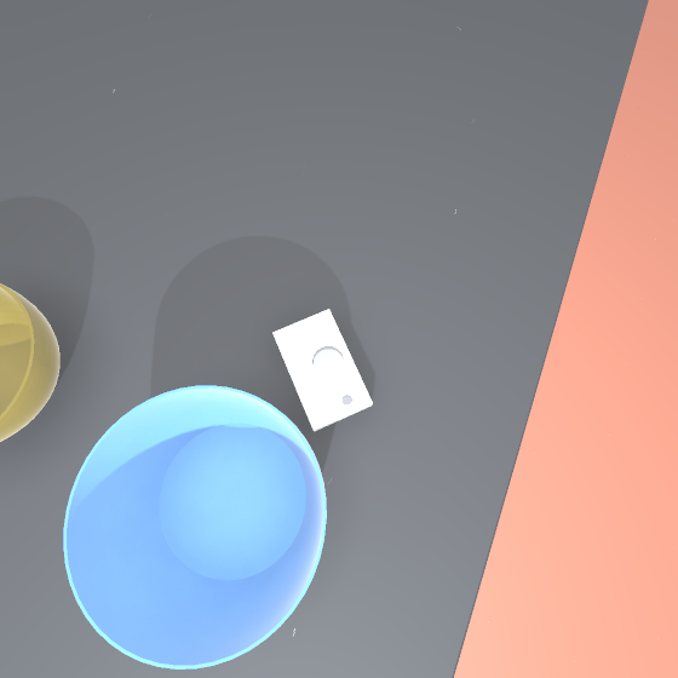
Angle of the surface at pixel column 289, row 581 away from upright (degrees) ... 12°
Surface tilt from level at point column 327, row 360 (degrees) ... 0°
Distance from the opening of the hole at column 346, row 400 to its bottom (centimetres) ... 0.8 centimeters
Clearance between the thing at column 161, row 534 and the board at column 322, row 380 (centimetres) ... 1.3 centimeters
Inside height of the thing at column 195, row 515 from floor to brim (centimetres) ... 7.2 centimeters
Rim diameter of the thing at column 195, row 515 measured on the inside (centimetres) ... 12.9 centimeters
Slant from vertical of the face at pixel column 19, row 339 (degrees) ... 90°
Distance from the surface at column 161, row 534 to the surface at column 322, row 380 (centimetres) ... 14.6 centimeters
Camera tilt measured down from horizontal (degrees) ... 75°
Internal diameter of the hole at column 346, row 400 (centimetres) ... 0.7 centimeters
